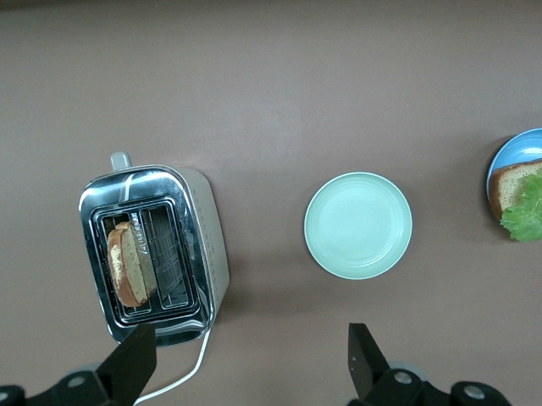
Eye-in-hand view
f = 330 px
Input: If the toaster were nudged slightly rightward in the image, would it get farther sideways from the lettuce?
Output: no
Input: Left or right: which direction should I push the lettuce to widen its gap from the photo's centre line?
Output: right
